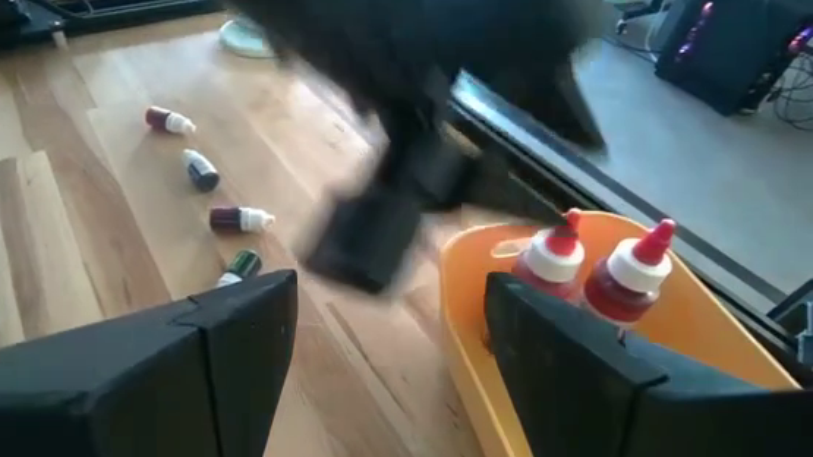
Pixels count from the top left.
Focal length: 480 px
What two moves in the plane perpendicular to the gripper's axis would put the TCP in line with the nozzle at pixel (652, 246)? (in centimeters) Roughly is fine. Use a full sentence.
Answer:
To line the gripper up with the nozzle at pixel (652, 246) in its own frame, it should move 14 centimeters right and 5 centimeters down.
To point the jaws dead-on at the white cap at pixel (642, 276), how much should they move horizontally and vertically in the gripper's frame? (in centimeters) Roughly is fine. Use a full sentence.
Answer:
To line the gripper up with the white cap at pixel (642, 276) in its own frame, it should move 14 centimeters right and 7 centimeters down.
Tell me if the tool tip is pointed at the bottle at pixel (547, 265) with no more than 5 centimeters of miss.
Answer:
No
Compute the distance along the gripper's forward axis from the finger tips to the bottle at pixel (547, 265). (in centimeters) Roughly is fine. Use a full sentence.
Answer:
The forward distance from the fingertips along the approach axis to the bottle at pixel (547, 265) is 13 centimeters.
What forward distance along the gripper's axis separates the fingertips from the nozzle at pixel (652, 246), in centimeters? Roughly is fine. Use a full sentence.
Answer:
Along the tool axis, the nozzle at pixel (652, 246) sits beyond the tool tip by 13 centimeters.
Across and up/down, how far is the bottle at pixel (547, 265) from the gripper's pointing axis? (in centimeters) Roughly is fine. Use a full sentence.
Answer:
To line the gripper up with the bottle at pixel (547, 265) in its own frame, it should move 9 centimeters right and 6 centimeters down.
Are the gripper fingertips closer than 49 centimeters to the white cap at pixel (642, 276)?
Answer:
Yes
